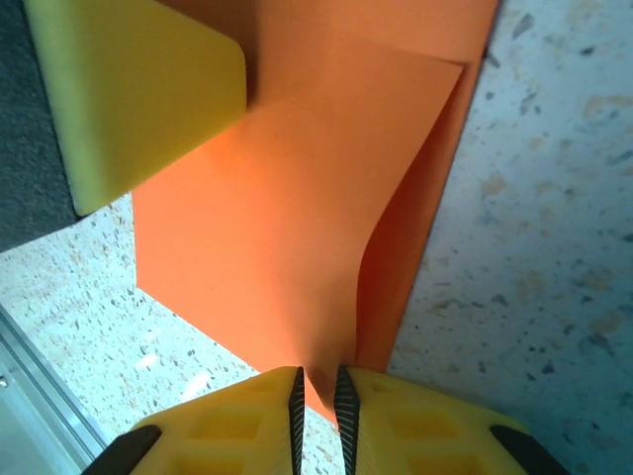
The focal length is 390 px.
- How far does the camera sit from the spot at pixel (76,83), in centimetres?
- Its depth is about 5.1cm.
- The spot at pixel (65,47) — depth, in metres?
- It's about 0.048m away.
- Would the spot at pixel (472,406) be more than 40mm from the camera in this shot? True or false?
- True
